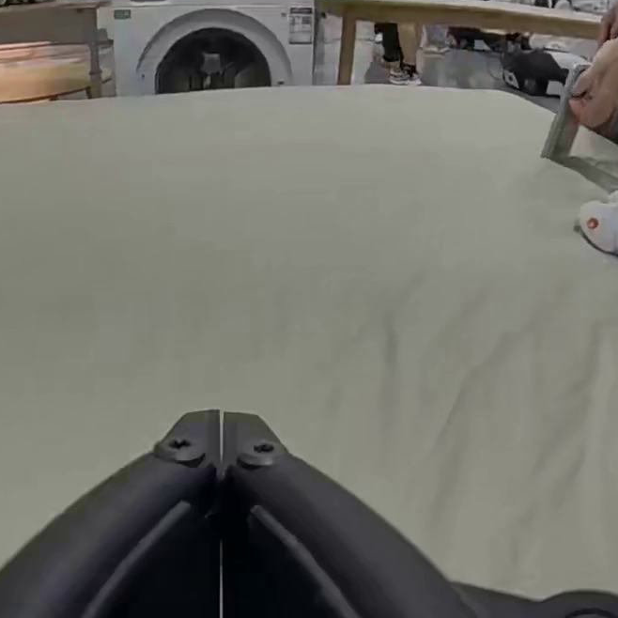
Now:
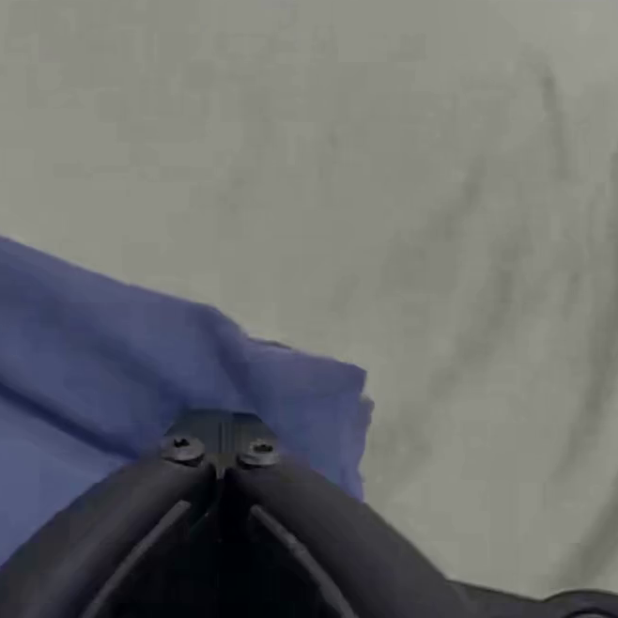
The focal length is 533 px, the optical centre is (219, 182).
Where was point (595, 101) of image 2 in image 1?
[440, 351]
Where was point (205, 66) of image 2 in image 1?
[77, 395]
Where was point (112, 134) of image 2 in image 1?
[3, 483]
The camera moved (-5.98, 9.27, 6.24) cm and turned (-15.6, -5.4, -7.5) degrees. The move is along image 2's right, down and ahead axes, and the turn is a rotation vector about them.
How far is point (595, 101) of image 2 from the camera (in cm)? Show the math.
In image 1: (440, 351)
Lens distortion: too large to triangulate
Depth by eye ~ 27.1 cm
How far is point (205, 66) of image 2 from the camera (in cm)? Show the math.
In image 1: (77, 395)
Lens distortion: too large to triangulate
Depth by eye ~ 27.0 cm
